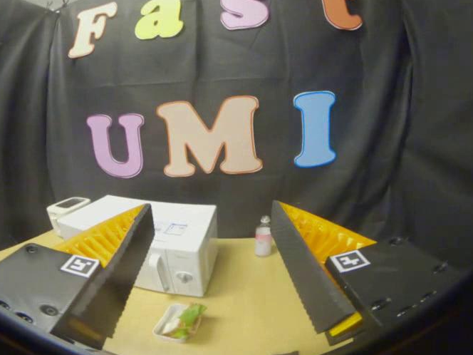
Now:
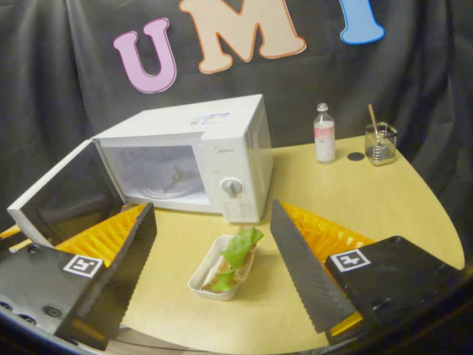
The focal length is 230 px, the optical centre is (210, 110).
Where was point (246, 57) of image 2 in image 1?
[207, 169]
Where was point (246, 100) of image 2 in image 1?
[202, 211]
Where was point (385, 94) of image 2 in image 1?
[324, 205]
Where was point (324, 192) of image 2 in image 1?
[256, 283]
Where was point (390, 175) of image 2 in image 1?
hidden
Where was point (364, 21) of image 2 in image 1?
[319, 147]
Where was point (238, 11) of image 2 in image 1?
[209, 128]
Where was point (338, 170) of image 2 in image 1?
[271, 263]
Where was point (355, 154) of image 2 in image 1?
hidden
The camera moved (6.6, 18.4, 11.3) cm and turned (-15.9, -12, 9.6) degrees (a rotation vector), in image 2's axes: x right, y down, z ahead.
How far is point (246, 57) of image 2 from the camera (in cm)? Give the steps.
In image 1: (207, 169)
Lens distortion: too large to triangulate
Depth by eye ≈ 71.6 cm
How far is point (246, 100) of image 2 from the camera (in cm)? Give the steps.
In image 1: (202, 211)
Lens distortion: too large to triangulate
Depth by eye ≈ 61.7 cm
